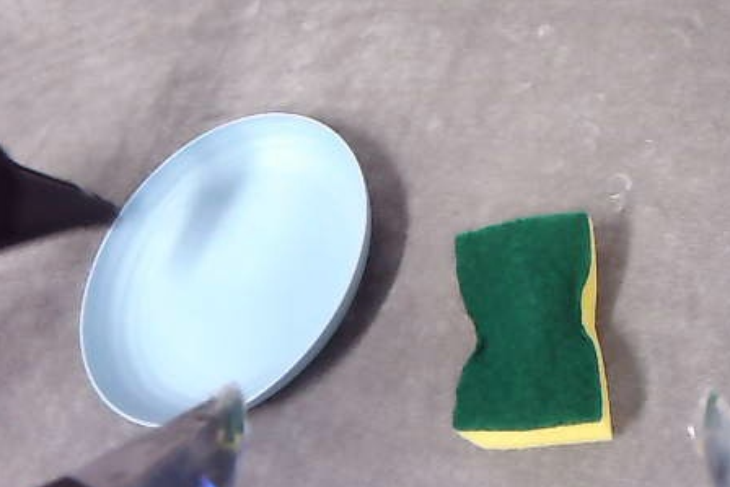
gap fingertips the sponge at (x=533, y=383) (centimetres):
18.1
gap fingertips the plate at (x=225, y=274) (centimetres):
35.2
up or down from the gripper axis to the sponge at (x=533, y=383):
down
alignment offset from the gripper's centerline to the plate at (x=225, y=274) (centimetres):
15.2 left and 9.4 down
